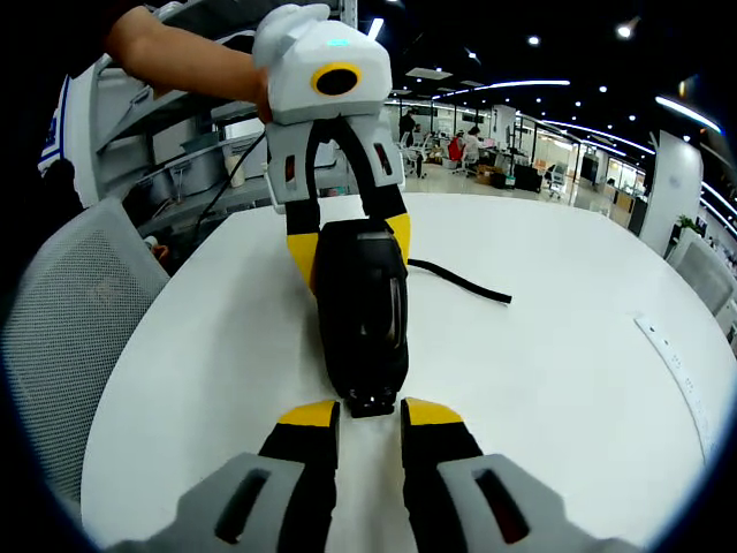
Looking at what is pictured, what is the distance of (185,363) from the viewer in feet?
0.471

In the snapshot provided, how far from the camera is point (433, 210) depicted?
0.400 meters

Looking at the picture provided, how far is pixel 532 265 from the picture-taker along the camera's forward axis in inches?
10.04

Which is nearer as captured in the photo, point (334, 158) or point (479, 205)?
point (479, 205)

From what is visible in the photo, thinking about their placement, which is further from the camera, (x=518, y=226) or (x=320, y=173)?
(x=320, y=173)

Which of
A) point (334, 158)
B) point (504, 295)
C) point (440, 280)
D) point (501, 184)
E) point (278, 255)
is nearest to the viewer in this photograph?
point (504, 295)

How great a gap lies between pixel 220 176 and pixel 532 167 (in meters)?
5.023

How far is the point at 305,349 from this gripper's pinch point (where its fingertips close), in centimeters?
6.7

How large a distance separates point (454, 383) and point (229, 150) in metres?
1.287

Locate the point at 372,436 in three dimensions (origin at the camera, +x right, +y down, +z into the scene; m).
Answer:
(0.000, 0.081, 0.114)

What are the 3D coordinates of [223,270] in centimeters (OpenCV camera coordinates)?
(-18.0, -1.8, 25.5)

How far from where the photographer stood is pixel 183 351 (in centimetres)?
15.2

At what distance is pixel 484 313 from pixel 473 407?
0.290 feet

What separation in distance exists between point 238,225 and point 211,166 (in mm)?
1025

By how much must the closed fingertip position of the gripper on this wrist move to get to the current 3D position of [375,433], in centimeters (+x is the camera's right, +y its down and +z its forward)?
(-0.3, 1.9, -1.0)

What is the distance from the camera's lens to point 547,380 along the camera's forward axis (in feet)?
0.428

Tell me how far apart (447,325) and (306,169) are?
6.02 inches

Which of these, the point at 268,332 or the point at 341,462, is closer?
the point at 341,462

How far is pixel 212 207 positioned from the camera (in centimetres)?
82.3

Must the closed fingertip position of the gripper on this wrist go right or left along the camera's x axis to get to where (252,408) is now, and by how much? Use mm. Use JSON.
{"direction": "left", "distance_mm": 78}

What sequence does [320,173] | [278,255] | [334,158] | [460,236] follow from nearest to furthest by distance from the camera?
[278,255] < [460,236] < [320,173] < [334,158]

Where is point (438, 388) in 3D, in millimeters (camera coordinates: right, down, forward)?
(40, 64, 137)

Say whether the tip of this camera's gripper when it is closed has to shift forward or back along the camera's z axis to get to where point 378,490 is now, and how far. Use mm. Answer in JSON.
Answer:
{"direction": "back", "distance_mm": 37}

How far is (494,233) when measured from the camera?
328mm

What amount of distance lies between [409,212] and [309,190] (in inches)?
10.47

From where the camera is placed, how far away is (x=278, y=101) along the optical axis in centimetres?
10.8

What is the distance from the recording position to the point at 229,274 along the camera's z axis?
0.808ft
